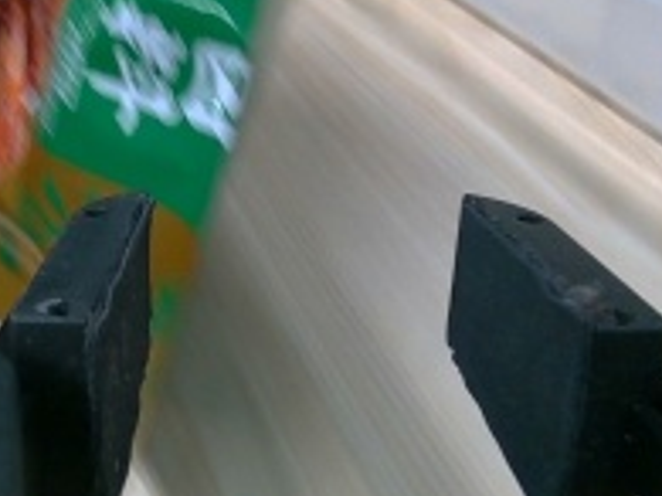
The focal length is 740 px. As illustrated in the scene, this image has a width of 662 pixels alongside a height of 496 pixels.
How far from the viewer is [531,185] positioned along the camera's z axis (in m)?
0.225

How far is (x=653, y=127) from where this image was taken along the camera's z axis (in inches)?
9.00

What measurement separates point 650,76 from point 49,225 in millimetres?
170

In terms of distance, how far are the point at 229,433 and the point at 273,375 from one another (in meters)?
0.019

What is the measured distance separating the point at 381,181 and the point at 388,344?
57 mm

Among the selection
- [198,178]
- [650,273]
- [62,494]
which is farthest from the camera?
[650,273]

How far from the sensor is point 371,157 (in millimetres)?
239

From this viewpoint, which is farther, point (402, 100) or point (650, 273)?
point (402, 100)

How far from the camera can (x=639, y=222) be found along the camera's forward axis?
0.214m

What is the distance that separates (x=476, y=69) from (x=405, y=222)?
0.070 meters

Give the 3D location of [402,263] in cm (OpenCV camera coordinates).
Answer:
(1.9, 0.4, 21.4)

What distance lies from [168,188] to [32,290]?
0.093 metres

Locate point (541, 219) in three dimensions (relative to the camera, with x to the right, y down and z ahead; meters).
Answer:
(0.026, -0.004, 0.096)

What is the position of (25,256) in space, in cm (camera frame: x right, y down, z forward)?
(-8.5, 0.3, 19.7)

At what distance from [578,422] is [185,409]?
0.442 feet

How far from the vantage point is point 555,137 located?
235 mm

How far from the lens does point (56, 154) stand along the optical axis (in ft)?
0.604

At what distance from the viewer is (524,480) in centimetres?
9.0

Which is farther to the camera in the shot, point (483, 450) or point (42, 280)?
point (483, 450)

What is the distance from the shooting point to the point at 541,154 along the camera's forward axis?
232 mm

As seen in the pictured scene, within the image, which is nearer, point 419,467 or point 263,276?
point 419,467

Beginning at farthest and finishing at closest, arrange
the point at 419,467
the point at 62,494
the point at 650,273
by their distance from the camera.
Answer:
the point at 650,273 → the point at 419,467 → the point at 62,494

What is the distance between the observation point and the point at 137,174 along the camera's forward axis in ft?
0.553
